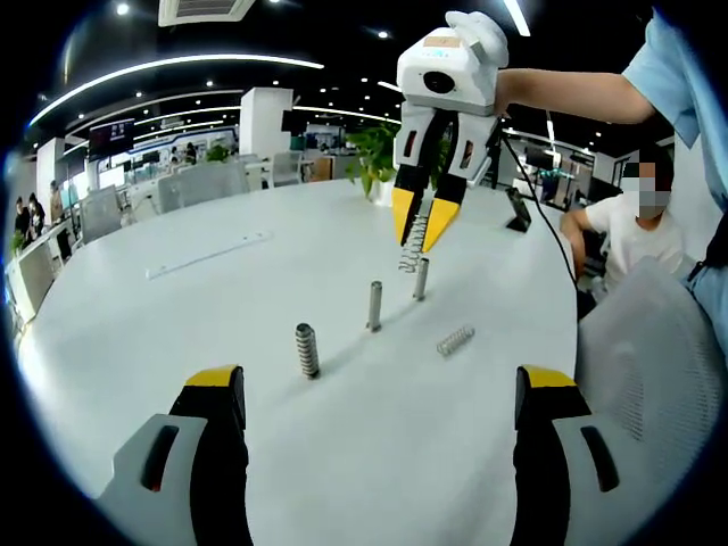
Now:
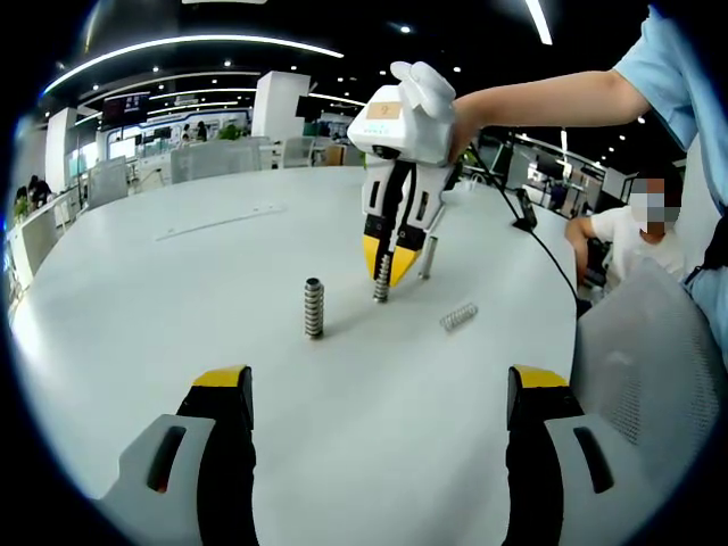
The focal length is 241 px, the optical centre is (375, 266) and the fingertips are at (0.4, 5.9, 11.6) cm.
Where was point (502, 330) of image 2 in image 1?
[501, 345]
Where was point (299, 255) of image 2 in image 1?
[293, 287]
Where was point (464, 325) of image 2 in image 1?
[461, 348]
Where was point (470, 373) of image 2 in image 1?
[469, 398]
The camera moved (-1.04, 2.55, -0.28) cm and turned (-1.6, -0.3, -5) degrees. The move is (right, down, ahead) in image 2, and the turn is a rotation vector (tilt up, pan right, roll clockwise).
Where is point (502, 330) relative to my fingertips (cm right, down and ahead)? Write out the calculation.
Match in image 1: (501, 345)
Lens distortion: too large to triangulate
Depth: about 24.6 cm
Right of the camera: about 14.7 cm
Down from the camera: about 7.4 cm
Offset = (right, down, depth) - fingertips = (14.7, 7.4, 24.6) - (0.4, 5.9, 11.6) = (14.3, 1.5, 13.0) cm
Would the fingertips close on that exact spot? no
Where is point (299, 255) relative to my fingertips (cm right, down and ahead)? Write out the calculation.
Match in image 1: (293, 287)
Lens distortion: too large to triangulate
Depth: about 33.4 cm
Right of the camera: about -10.9 cm
Down from the camera: about -1.6 cm
Offset = (right, down, depth) - fingertips = (-10.9, -1.6, 33.4) - (0.4, 5.9, 11.6) = (-11.3, -7.5, 21.8) cm
Would the fingertips close on that exact spot? no
